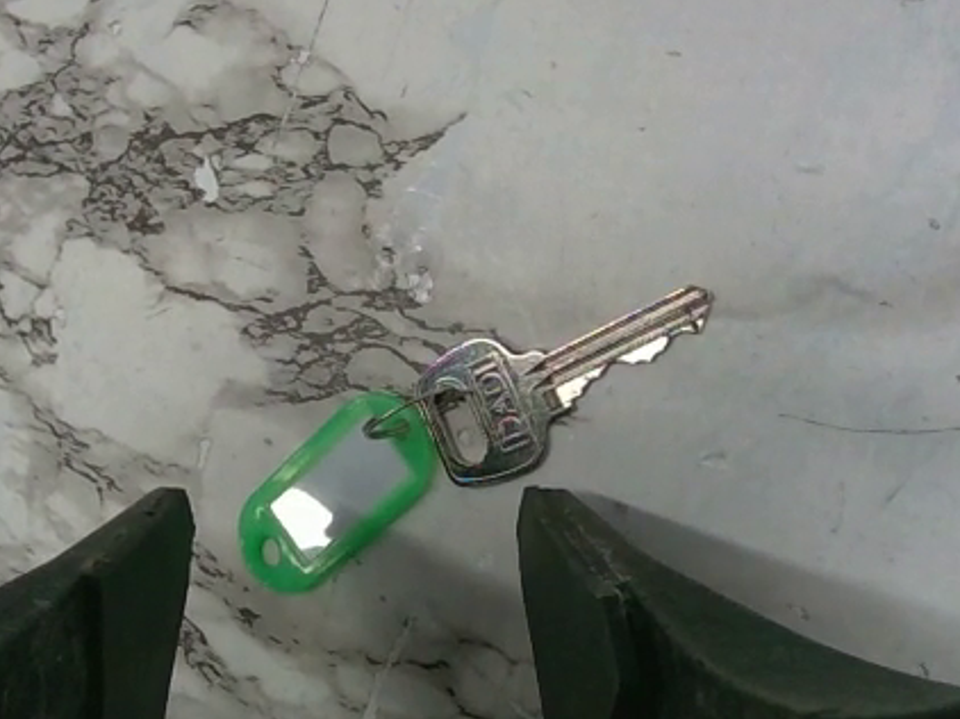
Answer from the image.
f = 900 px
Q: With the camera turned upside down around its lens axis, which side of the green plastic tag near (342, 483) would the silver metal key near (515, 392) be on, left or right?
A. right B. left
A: B
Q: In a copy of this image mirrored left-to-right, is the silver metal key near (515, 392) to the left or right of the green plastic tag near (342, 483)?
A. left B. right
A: A
